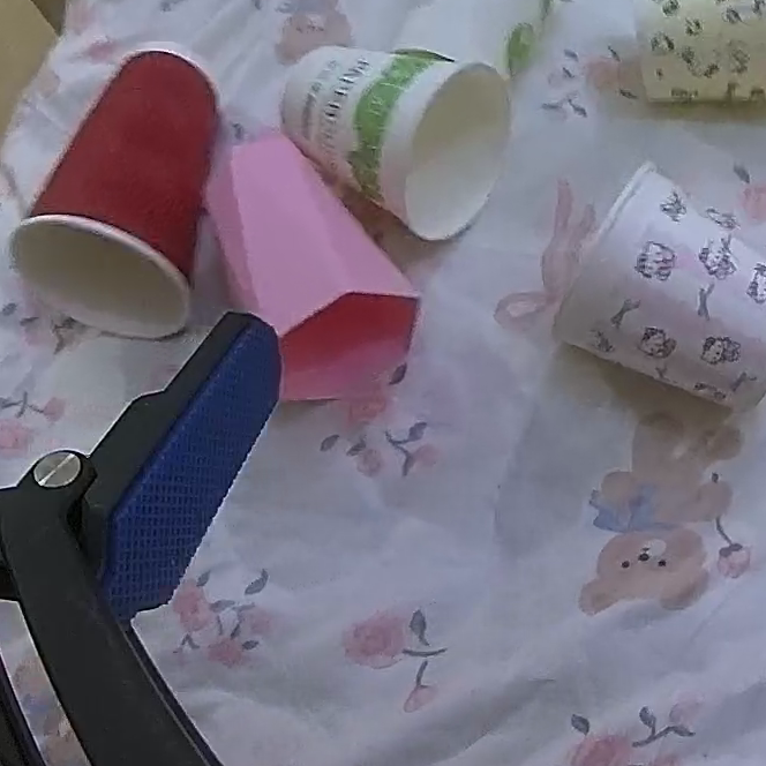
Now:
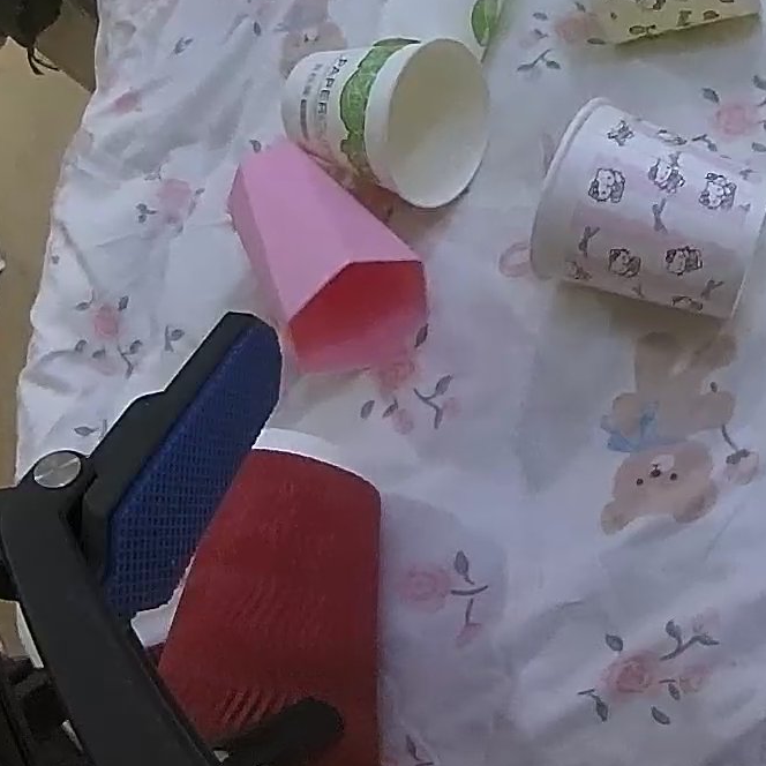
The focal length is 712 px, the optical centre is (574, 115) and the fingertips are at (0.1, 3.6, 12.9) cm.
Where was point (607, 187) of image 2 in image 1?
[655, 263]
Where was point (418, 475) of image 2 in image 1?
[379, 523]
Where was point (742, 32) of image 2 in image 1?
out of view
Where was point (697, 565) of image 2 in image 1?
[678, 653]
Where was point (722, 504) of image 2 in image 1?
[710, 595]
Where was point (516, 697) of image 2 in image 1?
out of view
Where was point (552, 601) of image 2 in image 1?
[520, 674]
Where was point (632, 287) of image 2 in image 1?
[656, 368]
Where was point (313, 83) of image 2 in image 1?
[325, 81]
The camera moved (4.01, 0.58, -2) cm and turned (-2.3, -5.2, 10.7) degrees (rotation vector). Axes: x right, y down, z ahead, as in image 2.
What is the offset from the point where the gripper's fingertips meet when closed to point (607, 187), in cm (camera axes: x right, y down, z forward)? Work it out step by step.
In image 1: (655, 263)
Lens distortion: small
With the camera's turn undone = (655, 263) rotated by (2.3, 5.2, -10.7) degrees = (744, 212)
Shift in x = 744 - 607 = 137 px
Pixels from centre = 744 - 574 = 170 px
Depth = (focal length · move right - pixels from centre · move ahead) / shift = (712 · 4.01 - 170 · (-2)) / 137 = (2855.12 - (-340)) / 137 = 3195.12 / 137 = 23.3 cm
Right of the camera = (x - centre x) · depth / focal length = (607 - 574) · 23.3 / 712 = 1.1 cm
Down from the camera = (y - centre y) · depth / focal length = (187 - 115) · 23.3 / 712 = 2.4 cm
Offset = (right, down, depth) - fingertips = (1.1, 2.4, 23.3) - (0.1, 3.6, 12.9) = (1.0, -1.2, 10.4) cm
Between the fingers? no
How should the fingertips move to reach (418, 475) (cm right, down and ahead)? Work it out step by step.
In image 1: (379, 523)
Lens distortion: noticeable, but triangulation still works here
With the camera's turn undone = (379, 523) rotated by (2.3, 5.2, -10.7) degrees = (523, 502)
Shift in x = 523 - 418 = 105 px
Pixels from centre = 523 - 574 = -51 px
Depth = (focal length · move right - pixels from centre · move ahead) / shift = (712 · 4.01 - (-51) · (-2)) / 105 = (2855.12 - 102) / 105 = 2753.12 / 105 = 26.2 cm
Right of the camera ≈ -6.5 cm
Down from the camera ≈ 14.8 cm
Offset = (right, down, depth) - fingertips = (-6.5, 14.8, 26.2) - (0.1, 3.6, 12.9) = (-6.6, 11.2, 13.3) cm
Between the fingers? no
